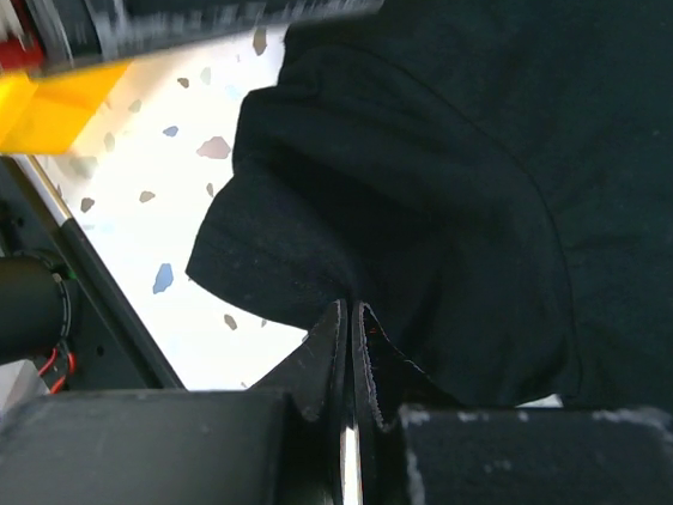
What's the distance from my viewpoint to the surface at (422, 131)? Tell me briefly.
Roughly 19.8cm from the viewpoint.
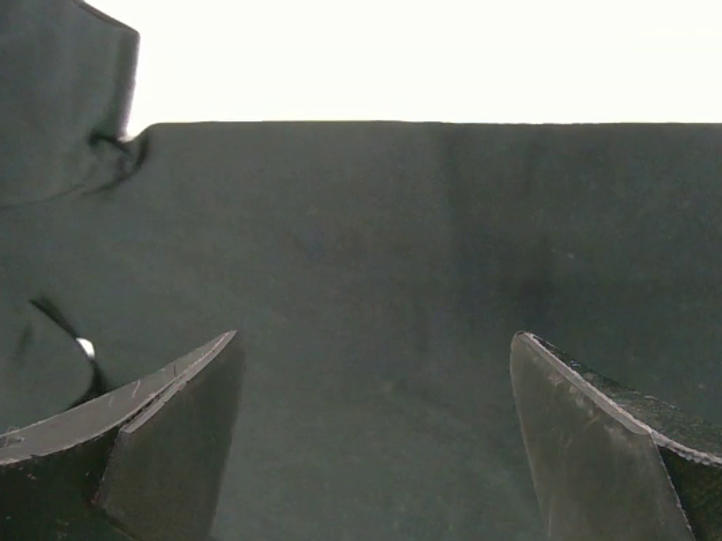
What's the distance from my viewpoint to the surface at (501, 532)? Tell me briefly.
Roughly 23.5cm from the viewpoint.
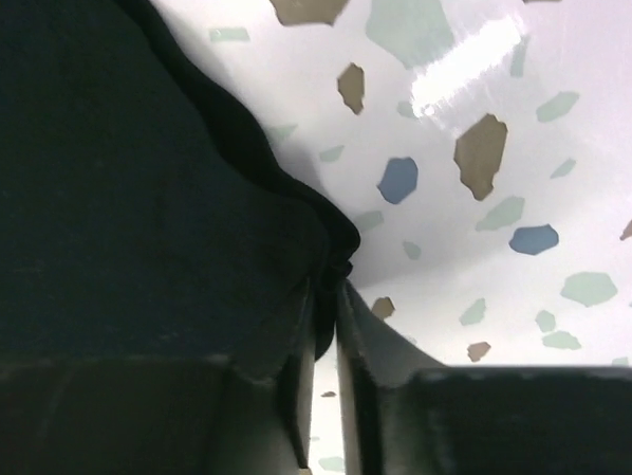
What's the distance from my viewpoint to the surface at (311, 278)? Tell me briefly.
Roughly 14.2cm from the viewpoint.
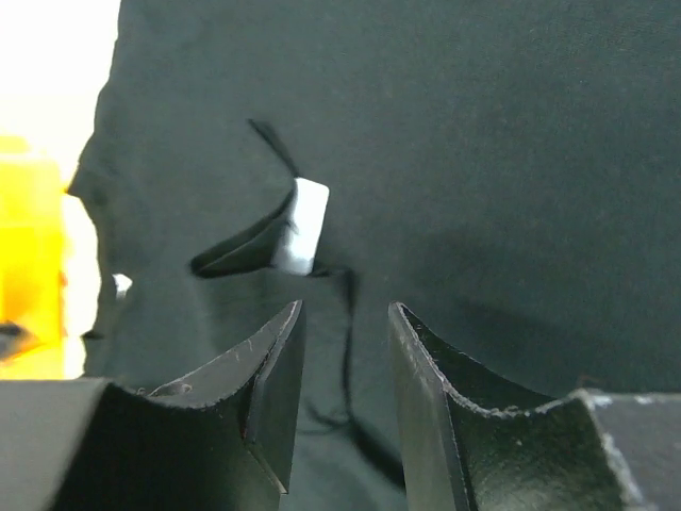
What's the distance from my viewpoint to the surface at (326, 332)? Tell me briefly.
Roughly 21.0cm from the viewpoint.
